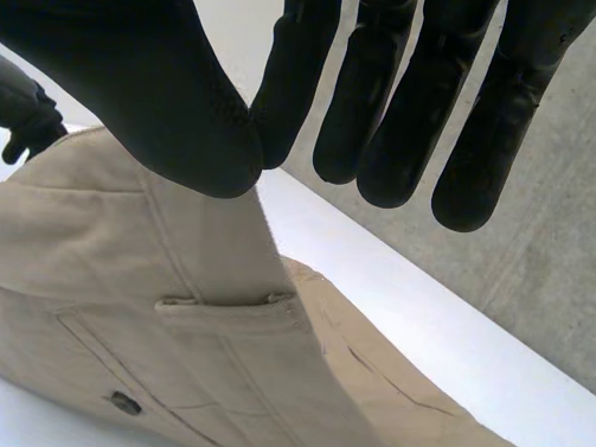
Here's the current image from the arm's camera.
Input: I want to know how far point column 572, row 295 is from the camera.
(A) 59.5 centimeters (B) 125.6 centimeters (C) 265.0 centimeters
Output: A
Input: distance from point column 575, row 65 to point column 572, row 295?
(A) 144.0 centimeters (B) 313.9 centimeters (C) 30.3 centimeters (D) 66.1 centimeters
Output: C
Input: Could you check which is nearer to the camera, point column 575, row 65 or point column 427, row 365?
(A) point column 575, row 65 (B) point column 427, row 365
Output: B
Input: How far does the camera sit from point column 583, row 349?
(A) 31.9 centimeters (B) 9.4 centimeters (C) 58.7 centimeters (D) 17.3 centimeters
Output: C
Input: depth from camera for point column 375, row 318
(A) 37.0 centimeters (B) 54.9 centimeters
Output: B
